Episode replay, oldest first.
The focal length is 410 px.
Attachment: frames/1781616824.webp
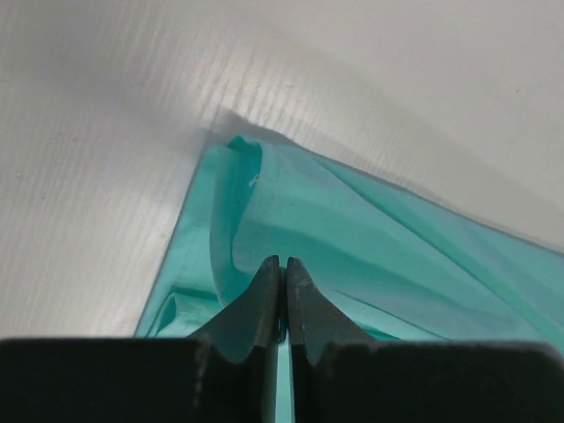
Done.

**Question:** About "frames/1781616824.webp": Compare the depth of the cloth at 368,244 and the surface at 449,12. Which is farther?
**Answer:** the cloth at 368,244

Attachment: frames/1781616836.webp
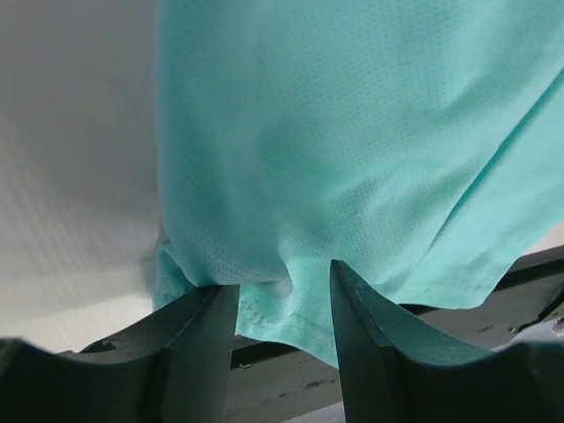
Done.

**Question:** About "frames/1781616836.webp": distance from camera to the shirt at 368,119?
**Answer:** 13.1 cm

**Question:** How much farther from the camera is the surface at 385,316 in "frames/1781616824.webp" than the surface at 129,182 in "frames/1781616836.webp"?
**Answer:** 17.5 cm

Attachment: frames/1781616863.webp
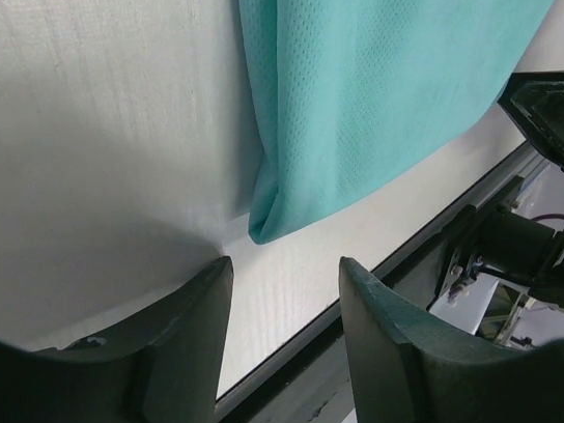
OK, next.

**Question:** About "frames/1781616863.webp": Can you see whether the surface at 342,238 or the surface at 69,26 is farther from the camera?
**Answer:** the surface at 342,238

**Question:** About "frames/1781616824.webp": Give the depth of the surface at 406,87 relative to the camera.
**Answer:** 22.2 cm

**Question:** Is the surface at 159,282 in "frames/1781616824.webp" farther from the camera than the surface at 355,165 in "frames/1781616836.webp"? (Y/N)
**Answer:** Y

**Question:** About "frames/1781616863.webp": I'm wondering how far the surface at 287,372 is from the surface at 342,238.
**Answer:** 9.2 cm

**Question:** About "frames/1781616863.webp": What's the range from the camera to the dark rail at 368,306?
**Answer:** 9.7 cm

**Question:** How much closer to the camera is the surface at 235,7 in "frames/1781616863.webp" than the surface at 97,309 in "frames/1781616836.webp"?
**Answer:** 4.0 cm

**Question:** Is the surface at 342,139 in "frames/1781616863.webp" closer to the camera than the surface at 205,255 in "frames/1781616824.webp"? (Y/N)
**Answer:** Y

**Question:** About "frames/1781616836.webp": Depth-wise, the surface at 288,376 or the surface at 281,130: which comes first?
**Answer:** the surface at 281,130

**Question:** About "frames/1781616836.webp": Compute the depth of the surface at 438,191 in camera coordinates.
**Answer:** 17.0 cm

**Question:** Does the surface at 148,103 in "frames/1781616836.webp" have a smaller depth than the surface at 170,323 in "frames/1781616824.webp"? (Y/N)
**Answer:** Y

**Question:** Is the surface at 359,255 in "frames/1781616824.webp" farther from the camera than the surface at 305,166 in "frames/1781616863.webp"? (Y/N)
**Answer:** Y

